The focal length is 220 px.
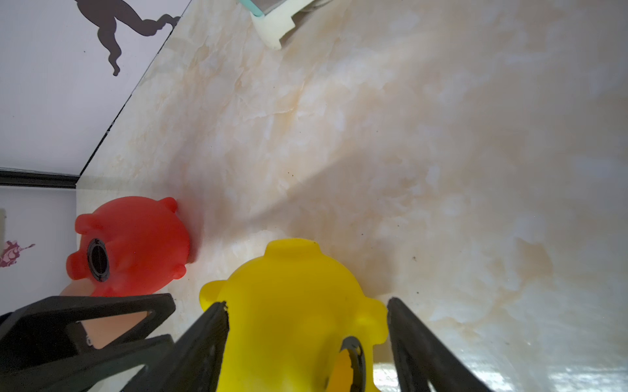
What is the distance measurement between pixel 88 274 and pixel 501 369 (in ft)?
1.21

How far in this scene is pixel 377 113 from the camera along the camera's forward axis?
0.17 m

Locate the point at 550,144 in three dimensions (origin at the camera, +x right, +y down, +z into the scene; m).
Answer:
(0.130, -0.026, 0.125)

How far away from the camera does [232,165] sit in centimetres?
26.4

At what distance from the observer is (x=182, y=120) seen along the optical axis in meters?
0.33

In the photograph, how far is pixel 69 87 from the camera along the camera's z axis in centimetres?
43.2

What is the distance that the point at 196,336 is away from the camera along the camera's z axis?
0.07 metres

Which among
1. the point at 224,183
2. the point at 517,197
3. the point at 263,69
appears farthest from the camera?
the point at 224,183

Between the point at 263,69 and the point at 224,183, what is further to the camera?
the point at 224,183

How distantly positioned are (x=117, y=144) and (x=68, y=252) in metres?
0.40

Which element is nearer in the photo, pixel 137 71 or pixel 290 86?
pixel 290 86

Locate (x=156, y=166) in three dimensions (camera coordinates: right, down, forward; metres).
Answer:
(-0.272, -0.047, 0.367)

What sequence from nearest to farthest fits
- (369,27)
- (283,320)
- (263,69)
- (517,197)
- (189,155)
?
(283,320) < (517,197) < (369,27) < (263,69) < (189,155)

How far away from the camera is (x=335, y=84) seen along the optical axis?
0.640 ft

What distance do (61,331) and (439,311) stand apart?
252 mm

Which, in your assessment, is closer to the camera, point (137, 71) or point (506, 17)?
point (506, 17)

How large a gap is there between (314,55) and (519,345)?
24.6 centimetres

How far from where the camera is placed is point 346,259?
0.18 meters

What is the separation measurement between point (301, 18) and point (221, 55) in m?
0.13

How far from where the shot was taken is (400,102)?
0.546ft

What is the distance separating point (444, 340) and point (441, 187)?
0.09 m

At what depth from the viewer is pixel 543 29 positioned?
5.01 inches

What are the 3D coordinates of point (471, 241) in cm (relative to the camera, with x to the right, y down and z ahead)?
(9.8, 2.6, 14.2)
